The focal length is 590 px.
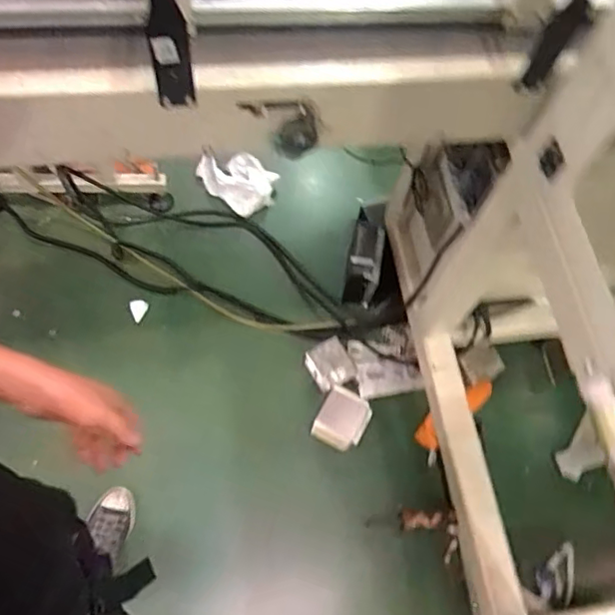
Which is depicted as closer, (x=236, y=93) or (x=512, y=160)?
(x=236, y=93)

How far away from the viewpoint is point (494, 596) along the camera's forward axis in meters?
1.355

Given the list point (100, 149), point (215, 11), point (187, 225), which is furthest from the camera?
point (187, 225)

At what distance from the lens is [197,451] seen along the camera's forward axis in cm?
156.1

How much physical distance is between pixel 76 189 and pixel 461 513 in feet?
4.503

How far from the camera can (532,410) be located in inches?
67.96

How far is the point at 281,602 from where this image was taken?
145.9 centimetres

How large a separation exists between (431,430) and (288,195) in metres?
0.850

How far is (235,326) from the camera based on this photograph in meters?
1.721

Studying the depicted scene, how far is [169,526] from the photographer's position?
1.485 meters

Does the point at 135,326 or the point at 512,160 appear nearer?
the point at 512,160

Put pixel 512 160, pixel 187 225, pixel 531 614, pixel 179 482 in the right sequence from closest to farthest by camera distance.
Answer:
pixel 512 160 < pixel 531 614 < pixel 179 482 < pixel 187 225

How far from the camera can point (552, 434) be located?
5.555ft

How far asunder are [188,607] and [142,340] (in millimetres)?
691

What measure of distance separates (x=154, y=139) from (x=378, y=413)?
1059mm

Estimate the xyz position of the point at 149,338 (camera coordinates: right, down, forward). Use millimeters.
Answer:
(-445, 88, 1663)

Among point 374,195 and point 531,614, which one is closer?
point 531,614

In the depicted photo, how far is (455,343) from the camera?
64.29 inches

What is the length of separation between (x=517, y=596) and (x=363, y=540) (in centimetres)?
39.0

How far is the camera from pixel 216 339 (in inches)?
66.53

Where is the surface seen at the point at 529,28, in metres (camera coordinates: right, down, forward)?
(0.327, -0.411, 0.870)

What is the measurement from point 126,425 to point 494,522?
1107 millimetres

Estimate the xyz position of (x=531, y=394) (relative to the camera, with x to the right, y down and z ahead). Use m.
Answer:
(0.656, 0.256, 1.729)
